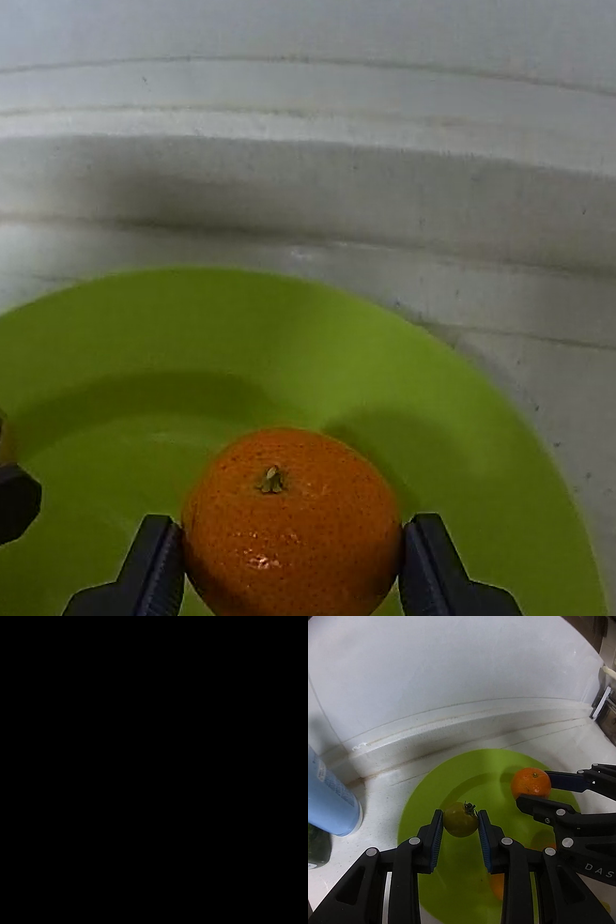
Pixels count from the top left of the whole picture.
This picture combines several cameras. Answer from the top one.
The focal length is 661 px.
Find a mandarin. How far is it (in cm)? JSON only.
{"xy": [292, 531], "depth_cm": 10.5}
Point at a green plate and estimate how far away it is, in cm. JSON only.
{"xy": [452, 430], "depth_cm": 16.2}
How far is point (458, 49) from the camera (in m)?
0.169
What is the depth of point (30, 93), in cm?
21.2
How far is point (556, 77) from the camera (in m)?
0.168
